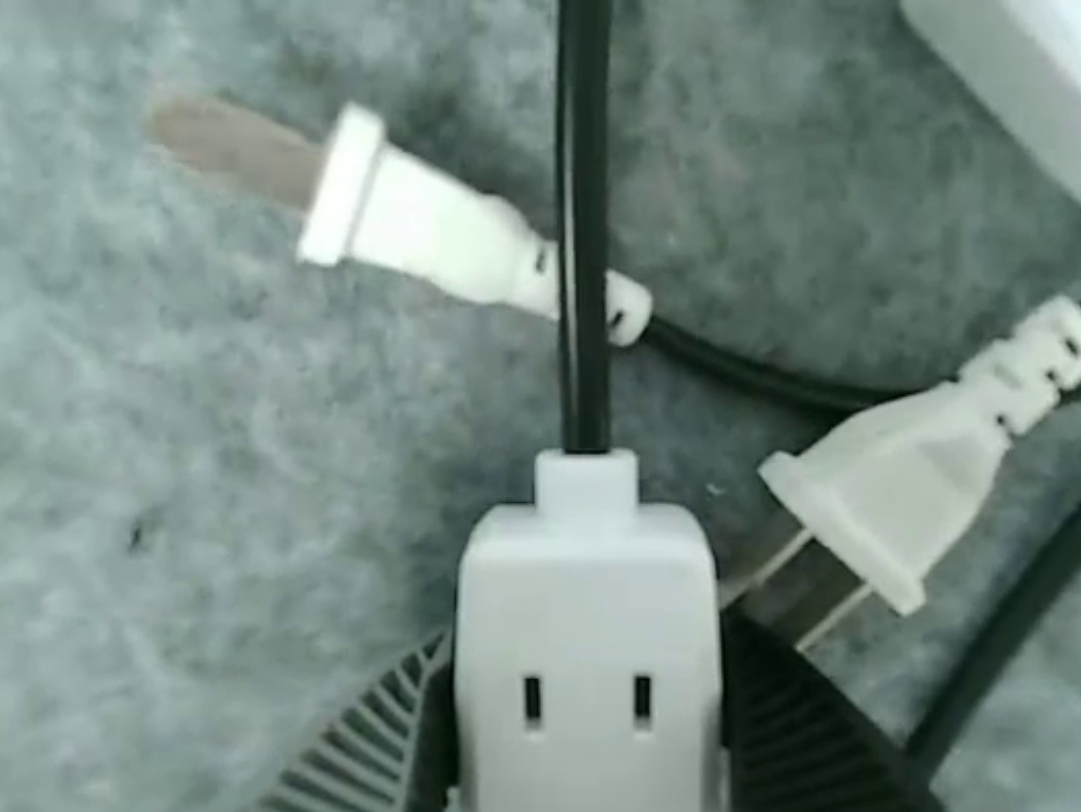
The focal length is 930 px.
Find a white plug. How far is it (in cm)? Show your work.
Pixel: (588, 685)
Opposite edges: (455, 696), (720, 696)
Span in the image = 720 − 455 = 265 px
Physical span ≈ 2.9 cm
Depth = focal length × physical span / span in the image = 930 × 2.9 / 265 = 10.2 cm
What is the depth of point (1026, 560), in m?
0.13
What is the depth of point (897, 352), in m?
0.12
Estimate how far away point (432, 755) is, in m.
0.10
